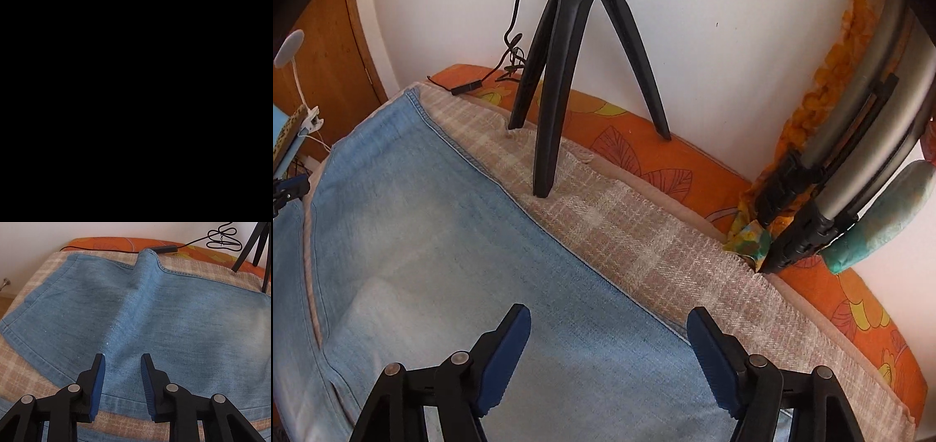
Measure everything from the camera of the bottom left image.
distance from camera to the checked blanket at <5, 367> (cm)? 17.9 cm
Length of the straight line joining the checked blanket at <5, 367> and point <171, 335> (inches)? 10.0 in
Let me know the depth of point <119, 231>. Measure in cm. 34.4 cm
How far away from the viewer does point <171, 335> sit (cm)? 21.1 cm
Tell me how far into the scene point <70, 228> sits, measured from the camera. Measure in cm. 34.7 cm
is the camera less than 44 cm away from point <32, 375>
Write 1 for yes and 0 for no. 1
